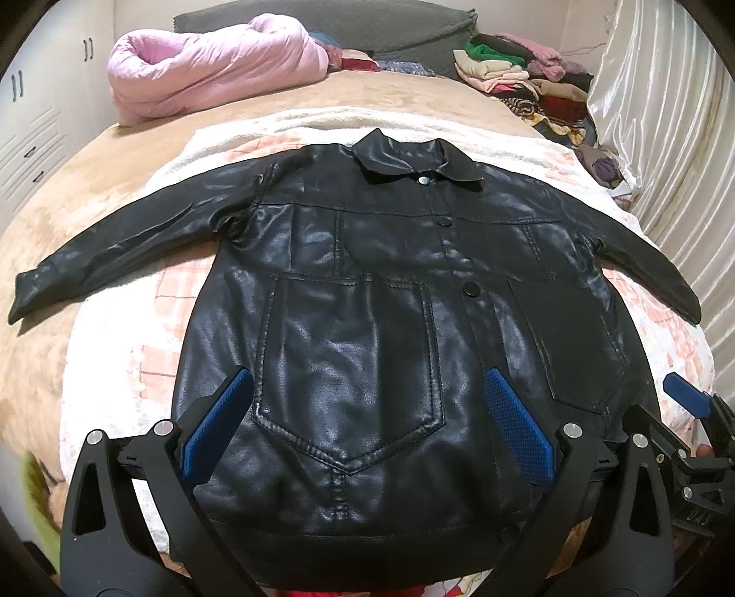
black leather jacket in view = Yes.
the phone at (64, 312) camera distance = No phone visible.
